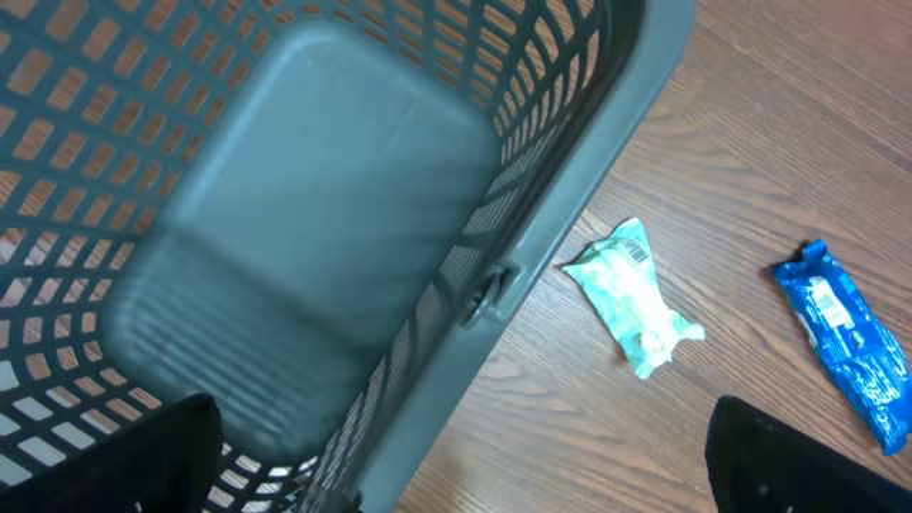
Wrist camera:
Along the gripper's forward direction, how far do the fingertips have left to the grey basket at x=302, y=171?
Approximately 33.8 centimetres.

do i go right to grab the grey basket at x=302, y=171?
No.

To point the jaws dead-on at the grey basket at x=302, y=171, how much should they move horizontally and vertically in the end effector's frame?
Left 14.1 centimetres, down 4.1 centimetres.

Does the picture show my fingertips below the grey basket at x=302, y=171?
Yes.

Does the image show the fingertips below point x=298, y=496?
No.

